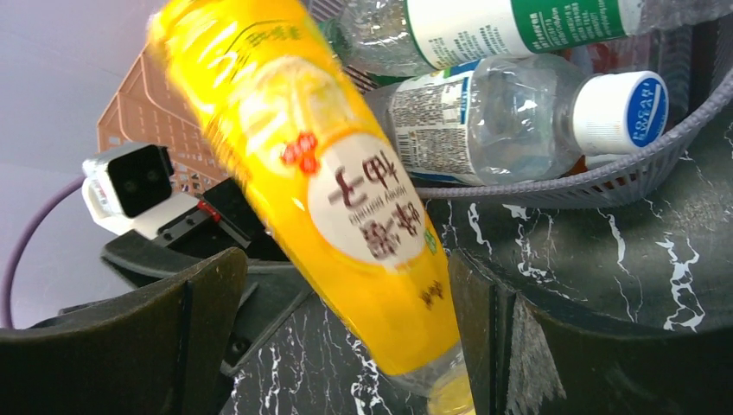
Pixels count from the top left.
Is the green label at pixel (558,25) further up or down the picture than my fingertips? The green label at pixel (558,25) is further up in the picture.
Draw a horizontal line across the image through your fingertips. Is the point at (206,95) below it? No.
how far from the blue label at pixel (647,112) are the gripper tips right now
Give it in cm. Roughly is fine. About 12 centimeters straight-line.
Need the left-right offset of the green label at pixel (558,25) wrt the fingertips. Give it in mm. That's 90 millimeters right.
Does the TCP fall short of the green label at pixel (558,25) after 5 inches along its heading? no
